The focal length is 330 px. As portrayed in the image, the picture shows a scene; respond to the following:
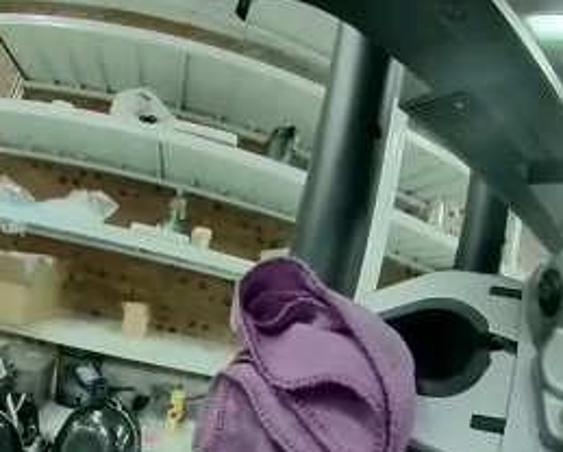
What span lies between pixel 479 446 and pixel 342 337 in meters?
0.067

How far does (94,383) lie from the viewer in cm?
93.4

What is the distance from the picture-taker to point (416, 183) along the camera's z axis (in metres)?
2.156

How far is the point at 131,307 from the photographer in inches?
49.25

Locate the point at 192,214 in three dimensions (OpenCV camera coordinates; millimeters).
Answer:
(-514, -83, 1914)

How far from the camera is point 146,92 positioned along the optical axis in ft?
4.577

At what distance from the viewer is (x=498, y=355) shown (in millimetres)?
118

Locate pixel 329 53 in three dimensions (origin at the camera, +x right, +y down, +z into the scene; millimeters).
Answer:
(326, -1148, 2210)

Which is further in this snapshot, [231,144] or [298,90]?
[298,90]

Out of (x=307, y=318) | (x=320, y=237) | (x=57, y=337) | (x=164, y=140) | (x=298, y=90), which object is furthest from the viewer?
(x=298, y=90)

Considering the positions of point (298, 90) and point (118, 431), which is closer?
point (118, 431)

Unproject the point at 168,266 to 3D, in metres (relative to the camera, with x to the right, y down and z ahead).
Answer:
(-0.645, 0.212, 1.815)

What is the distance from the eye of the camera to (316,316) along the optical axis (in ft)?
0.457

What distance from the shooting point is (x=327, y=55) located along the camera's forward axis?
2.253m

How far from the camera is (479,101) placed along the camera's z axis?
0.560 feet

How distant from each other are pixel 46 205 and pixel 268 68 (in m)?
1.106

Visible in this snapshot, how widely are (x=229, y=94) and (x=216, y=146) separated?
0.532 m

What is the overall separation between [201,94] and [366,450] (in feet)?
6.165

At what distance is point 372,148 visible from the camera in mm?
227

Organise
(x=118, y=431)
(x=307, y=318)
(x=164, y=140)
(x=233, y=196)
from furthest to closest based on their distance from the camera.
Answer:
(x=233, y=196)
(x=164, y=140)
(x=118, y=431)
(x=307, y=318)

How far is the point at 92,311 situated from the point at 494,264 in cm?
189.0

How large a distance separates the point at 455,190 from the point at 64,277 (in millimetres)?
2213
